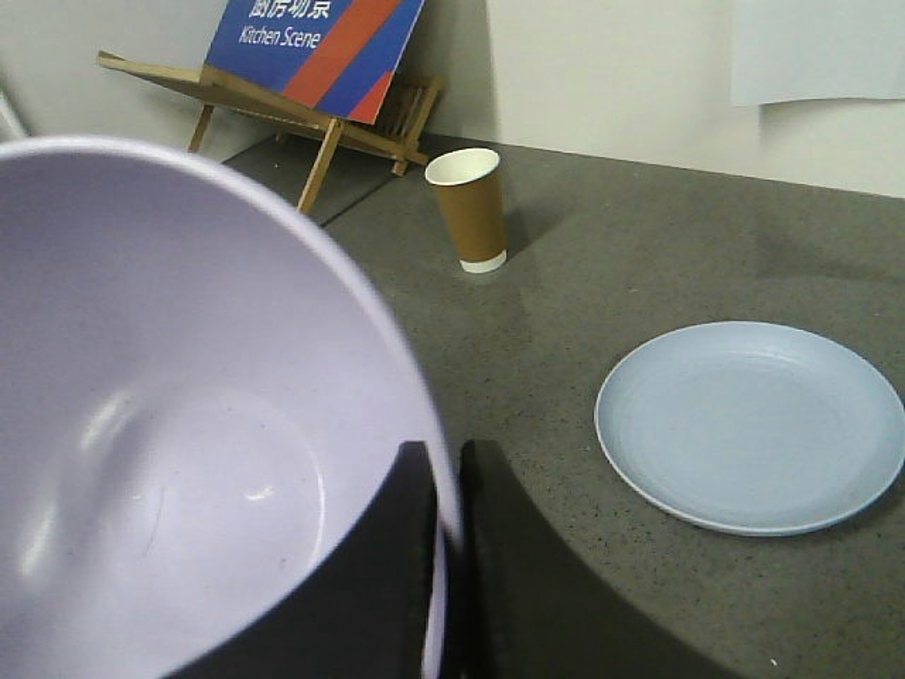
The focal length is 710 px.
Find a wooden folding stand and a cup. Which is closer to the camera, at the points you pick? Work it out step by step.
Wooden folding stand: at (393, 137), depth ≈ 114.4 cm
Cup: at (463, 177), depth ≈ 82.5 cm
Compare the depths: 82.5 < 114.4
Closer: cup
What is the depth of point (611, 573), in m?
0.492
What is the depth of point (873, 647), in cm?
41.7
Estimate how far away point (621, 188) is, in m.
0.936
